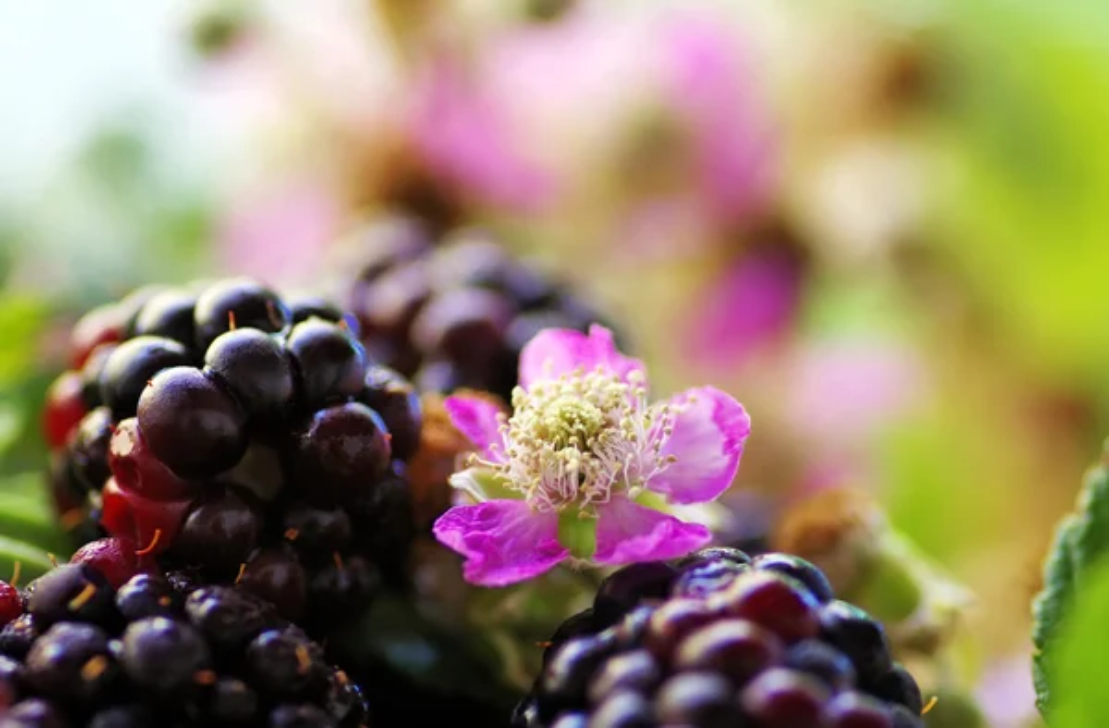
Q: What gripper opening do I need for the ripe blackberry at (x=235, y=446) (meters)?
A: Approx. 0.022 meters
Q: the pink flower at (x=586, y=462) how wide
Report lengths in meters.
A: Approx. 0.019 meters
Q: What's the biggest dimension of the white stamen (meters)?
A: Approx. 0.011 meters
